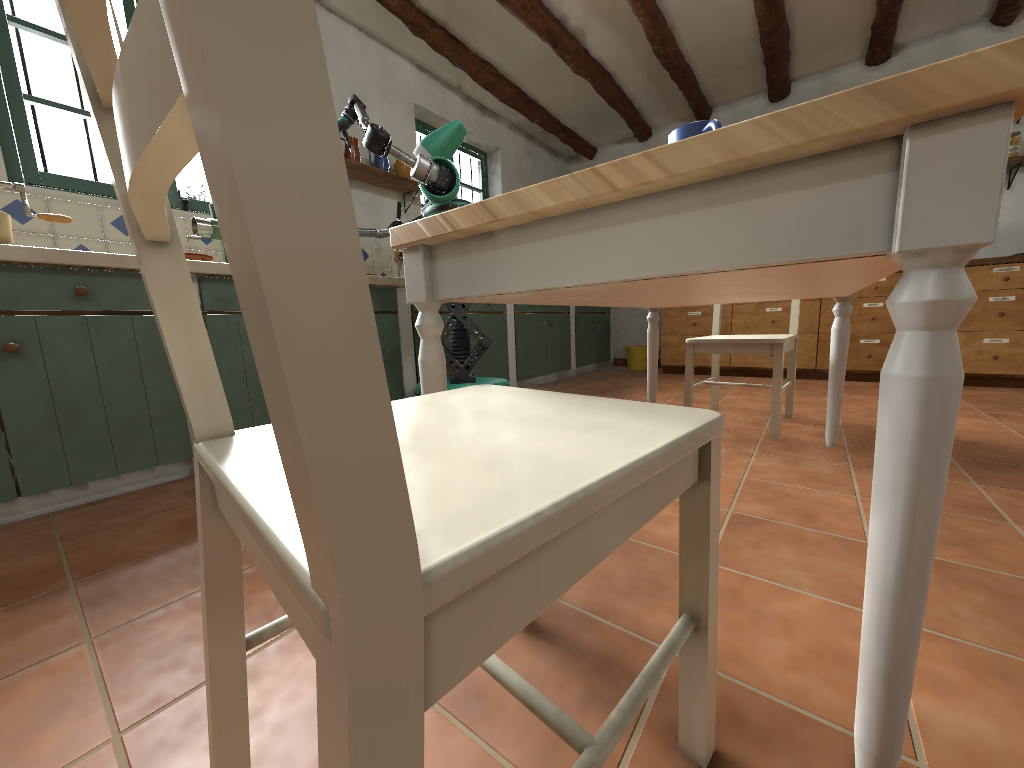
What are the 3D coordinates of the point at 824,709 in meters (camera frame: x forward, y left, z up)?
(0.556, -0.447, -0.465)

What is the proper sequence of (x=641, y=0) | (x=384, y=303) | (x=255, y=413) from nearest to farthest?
(x=255, y=413) < (x=384, y=303) < (x=641, y=0)

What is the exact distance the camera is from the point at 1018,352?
100.40 inches

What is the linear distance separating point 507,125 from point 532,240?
13.243 ft

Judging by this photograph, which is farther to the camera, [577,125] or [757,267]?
[577,125]

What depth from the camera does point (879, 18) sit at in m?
2.639

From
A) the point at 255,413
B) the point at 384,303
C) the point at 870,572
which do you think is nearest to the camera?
the point at 870,572

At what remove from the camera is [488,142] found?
3.729 metres

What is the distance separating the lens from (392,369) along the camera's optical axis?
90.04 inches

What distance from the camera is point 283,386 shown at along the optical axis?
0.421 ft

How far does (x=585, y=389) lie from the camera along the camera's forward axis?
3.269 metres

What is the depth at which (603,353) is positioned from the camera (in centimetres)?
460.2

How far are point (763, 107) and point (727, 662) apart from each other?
4692 mm

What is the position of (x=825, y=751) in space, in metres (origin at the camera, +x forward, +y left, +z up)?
(0.503, -0.405, -0.475)

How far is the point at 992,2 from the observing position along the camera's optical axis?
8.696 ft

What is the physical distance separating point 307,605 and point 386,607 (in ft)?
0.137

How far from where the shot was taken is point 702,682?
0.472 m

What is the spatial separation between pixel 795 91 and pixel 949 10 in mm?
920

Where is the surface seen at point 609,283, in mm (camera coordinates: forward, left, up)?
(613, -154, 158)

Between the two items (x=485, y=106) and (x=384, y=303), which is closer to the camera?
(x=384, y=303)

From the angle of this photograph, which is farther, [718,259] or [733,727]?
[733,727]

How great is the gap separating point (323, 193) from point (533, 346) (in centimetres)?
332.6

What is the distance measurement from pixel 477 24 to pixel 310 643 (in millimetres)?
3568
